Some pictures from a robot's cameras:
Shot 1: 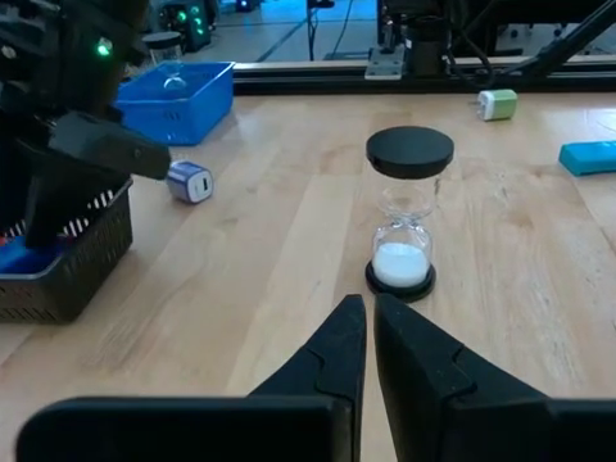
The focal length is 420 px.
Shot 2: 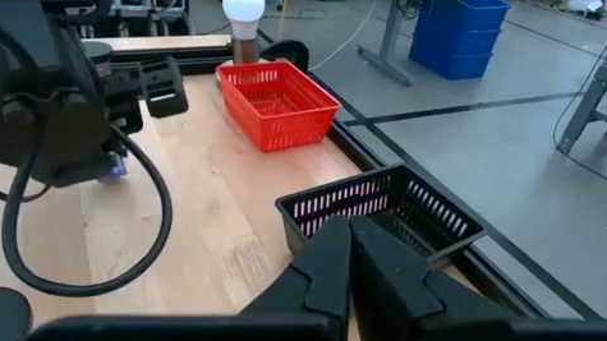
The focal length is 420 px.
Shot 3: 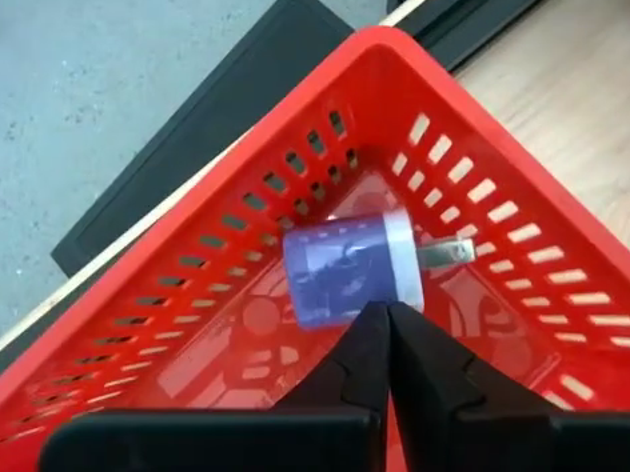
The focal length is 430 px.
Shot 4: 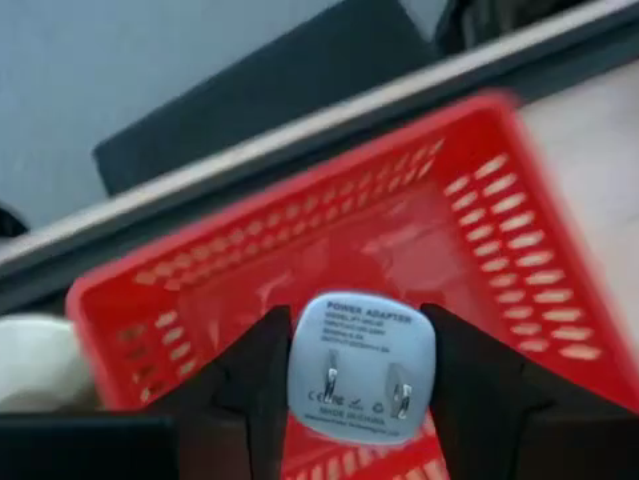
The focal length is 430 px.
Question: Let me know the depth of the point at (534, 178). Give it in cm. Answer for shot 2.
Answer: approx. 210.4 centimeters

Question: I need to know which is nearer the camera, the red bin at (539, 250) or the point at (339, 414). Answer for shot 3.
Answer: the point at (339, 414)

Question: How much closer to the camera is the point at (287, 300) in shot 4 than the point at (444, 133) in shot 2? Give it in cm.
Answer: 218.7 centimeters

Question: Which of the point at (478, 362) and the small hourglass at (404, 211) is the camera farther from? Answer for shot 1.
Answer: the small hourglass at (404, 211)

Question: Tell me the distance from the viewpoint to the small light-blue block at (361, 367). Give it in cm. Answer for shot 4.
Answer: approx. 8.7 centimeters

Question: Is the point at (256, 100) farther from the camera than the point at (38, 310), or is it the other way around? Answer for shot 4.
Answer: the point at (256, 100)

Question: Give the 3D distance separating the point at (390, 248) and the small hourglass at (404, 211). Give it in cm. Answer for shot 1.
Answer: approx. 3.0 centimeters

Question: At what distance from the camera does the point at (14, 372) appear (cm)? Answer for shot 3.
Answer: approx. 9.5 centimeters

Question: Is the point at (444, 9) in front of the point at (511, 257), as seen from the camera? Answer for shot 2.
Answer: no

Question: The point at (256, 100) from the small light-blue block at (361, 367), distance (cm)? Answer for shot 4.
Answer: approx. 53.4 centimeters

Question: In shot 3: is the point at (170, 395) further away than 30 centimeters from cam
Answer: no

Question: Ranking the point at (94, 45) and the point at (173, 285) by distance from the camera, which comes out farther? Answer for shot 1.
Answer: the point at (173, 285)

